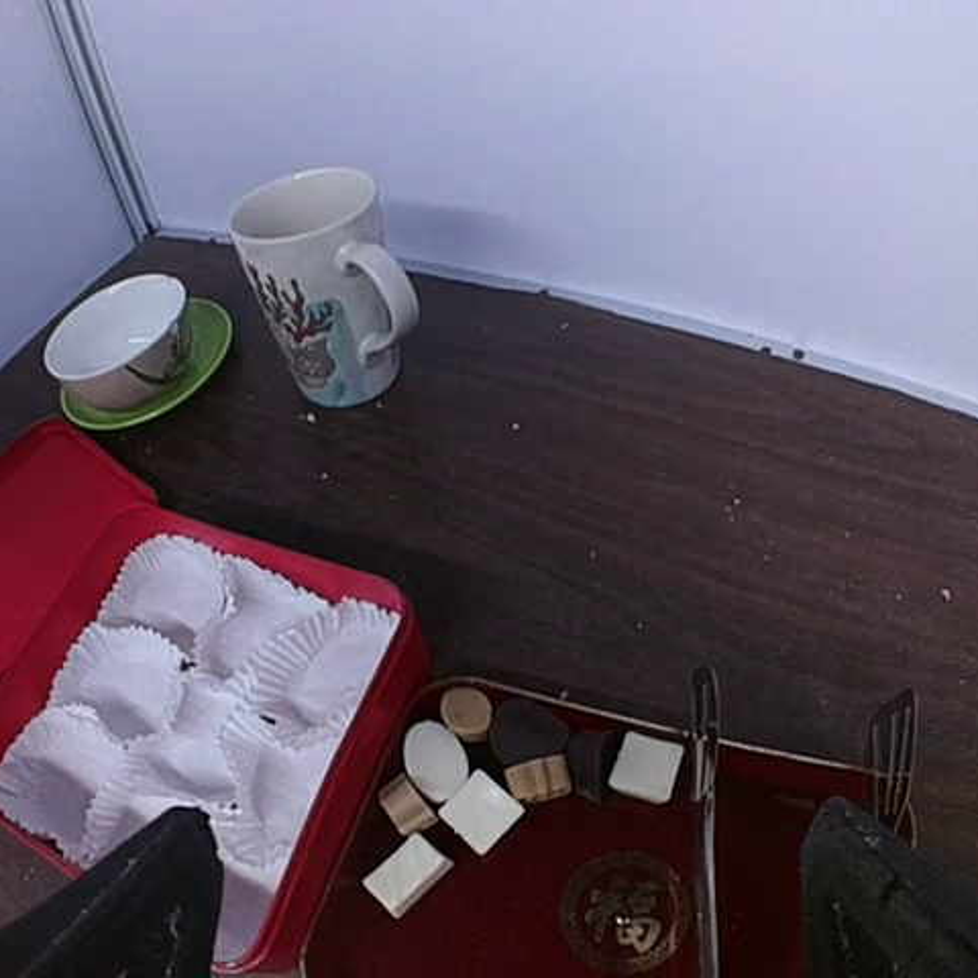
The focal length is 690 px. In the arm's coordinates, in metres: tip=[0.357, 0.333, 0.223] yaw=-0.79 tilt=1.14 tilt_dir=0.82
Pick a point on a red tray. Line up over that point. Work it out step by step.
Red tray: pixel (520, 911)
Spot straight below the gripper: (545, 941)
Error right in the picture ~ -0.010 m
Error up in the picture ~ 0.014 m
Picture right, in the arm's axes = (cos(yaw), sin(yaw)) = (cos(-0.79), sin(-0.79)) = (0.704, -0.710)
Picture up, in the arm's axes = (-sin(yaw), cos(yaw)) = (0.710, 0.704)
Move = error right * picture right + error up * picture up = -0.010 * (0.704, -0.710) + 0.014 * (0.710, 0.704) = (0.003, 0.017) m
Target = tip + move = (0.357, 0.333) + (0.003, 0.017) = (0.360, 0.350) m
Distance to move = sqrt(0.003**2 + 0.017**2) = 0.017 m
Lined up before the move (within 0.02 m)? 0.017 < 0.02, so yes
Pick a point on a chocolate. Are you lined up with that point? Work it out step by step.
Chocolate: pixel (530, 732)
Spot straight below the gripper: (545, 941)
Error right in the picture ~ -0.003 m
Error up in the picture ~ 0.091 m
Picture right, in the arm's axes = (cos(yaw), sin(yaw)) = (cos(-0.79), sin(-0.79)) = (0.704, -0.710)
Picture up, in the arm's axes = (-sin(yaw), cos(yaw)) = (0.710, 0.704)
Move = error right * picture right + error up * picture up = -0.003 * (0.704, -0.710) + 0.091 * (0.710, 0.704) = (0.062, 0.066) m
Target = tip + move = (0.357, 0.333) + (0.062, 0.066) = (0.419, 0.399) m
Distance to move = sqrt(0.062**2 + 0.066**2) = 0.091 m
Lined up (within 0.02 m)? 0.091 >= 0.02, so no
